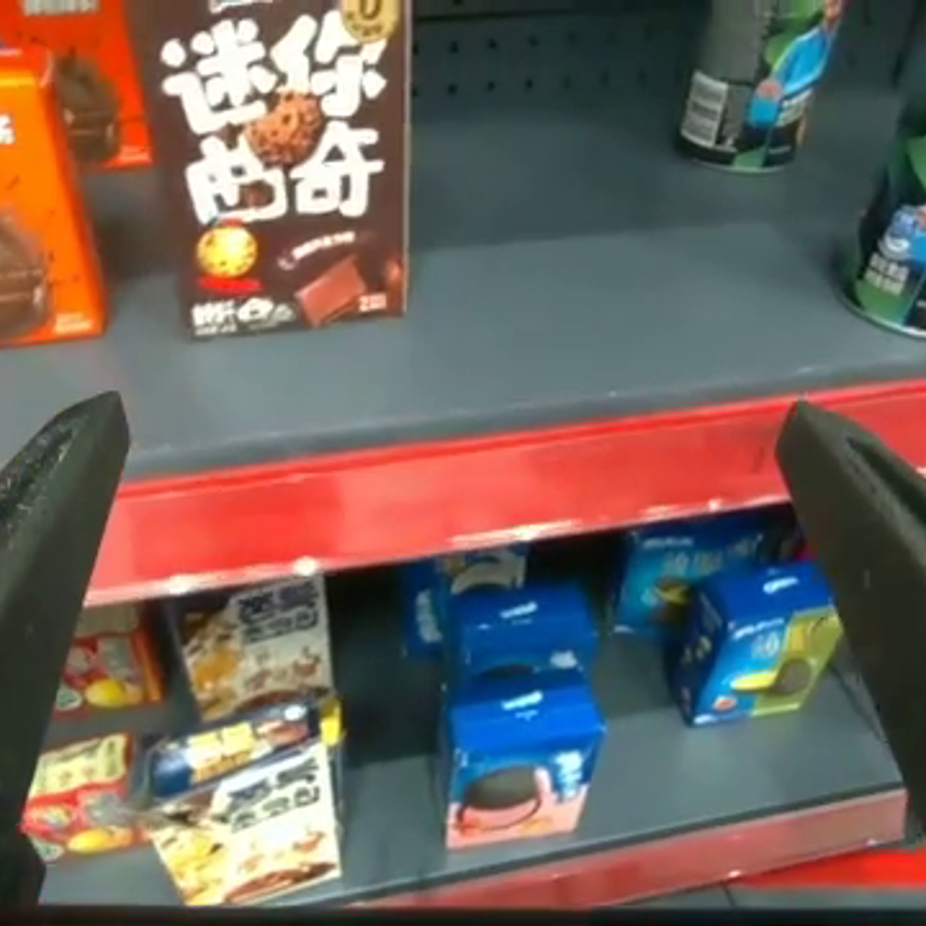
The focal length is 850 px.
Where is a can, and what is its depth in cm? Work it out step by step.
Position in the image: (765, 114)
Endpoints: (701, 62), (813, 93)
Size in pixels = √((813 - 701)² + (93 - 62)²) = 116 px
True size ≈ 6.1 cm
Depth = focal length × true size / size in pixels = 850 × 6.1 / 116 = 44.7 cm
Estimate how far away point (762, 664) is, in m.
0.652
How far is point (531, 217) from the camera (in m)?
0.428
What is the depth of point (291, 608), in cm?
61.2
